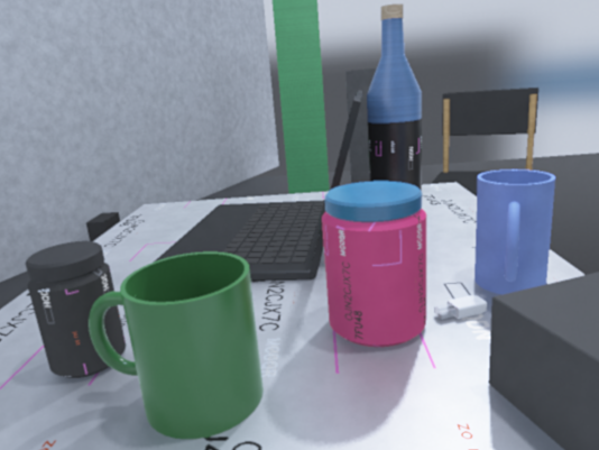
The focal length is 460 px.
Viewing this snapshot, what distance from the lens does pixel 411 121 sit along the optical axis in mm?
625

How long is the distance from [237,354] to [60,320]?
151 millimetres

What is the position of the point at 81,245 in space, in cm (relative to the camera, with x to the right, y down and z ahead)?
(-17.9, 1.7, 37.6)

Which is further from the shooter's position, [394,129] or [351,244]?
[394,129]

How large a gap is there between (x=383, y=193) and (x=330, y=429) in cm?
17.8

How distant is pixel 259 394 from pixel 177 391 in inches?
2.49

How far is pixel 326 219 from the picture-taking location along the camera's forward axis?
372 millimetres

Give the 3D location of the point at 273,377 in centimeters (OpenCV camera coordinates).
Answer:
(-2.0, 11.6, 35.0)

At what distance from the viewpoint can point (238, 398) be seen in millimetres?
301

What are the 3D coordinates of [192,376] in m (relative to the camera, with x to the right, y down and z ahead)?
(-0.066, 0.093, 0.282)

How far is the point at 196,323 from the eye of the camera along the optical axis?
0.273 metres

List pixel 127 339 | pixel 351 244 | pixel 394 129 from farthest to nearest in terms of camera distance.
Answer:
pixel 394 129 → pixel 127 339 → pixel 351 244

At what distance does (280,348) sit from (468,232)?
34.9cm

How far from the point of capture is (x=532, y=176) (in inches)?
18.03

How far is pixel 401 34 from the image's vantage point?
612 mm

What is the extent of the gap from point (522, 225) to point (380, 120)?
27.0 centimetres

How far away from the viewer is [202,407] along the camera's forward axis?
0.949ft

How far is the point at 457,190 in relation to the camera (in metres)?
0.839

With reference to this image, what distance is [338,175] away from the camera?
1.545 ft

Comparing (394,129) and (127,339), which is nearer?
(127,339)

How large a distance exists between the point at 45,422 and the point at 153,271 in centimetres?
12.7

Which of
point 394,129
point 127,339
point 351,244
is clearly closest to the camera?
point 351,244
